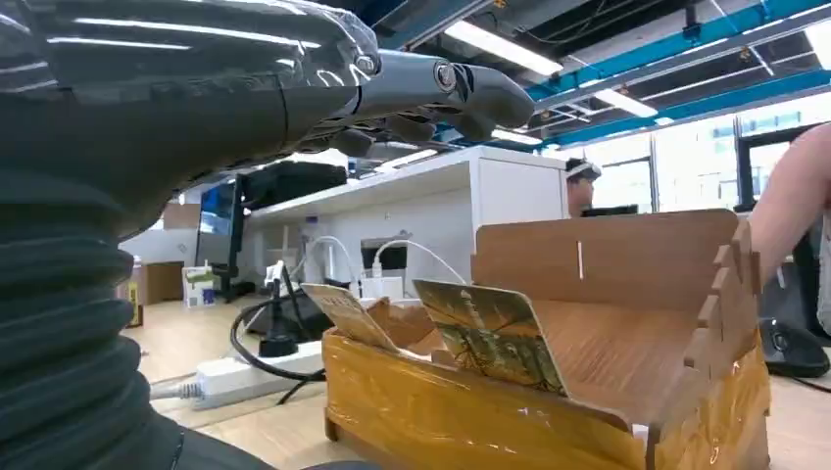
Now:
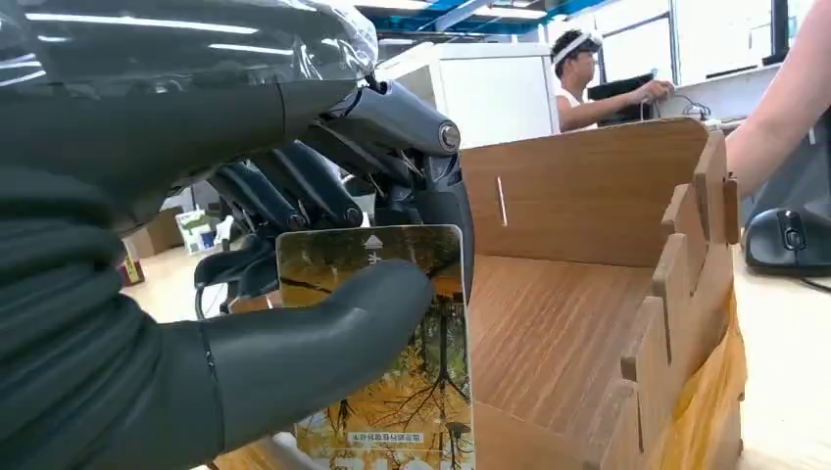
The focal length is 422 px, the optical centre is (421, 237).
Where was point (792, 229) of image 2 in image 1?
[779, 334]
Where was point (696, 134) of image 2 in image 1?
[714, 224]
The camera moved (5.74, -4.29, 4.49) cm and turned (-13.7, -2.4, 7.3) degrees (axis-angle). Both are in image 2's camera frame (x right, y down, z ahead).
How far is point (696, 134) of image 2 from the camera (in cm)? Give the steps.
Same point in image 1: (714, 224)
Lens distortion: small
Corrected for the turn = (714, 224) rotated by (13.7, 2.4, -7.3) degrees = (745, 76)
Disparity in y = 76 − 134 = -58 px
Pixels from centre = 76 − 237 = -161 px
Depth = (focal length × move down − pixels from centre × move ahead) / disparity = (422 × (-4.29) − (-161) × 4.49) / (-58) = (-1810.38 − (-722.89)) / (-58) = -1087.49 / (-58) = 18.7 cm
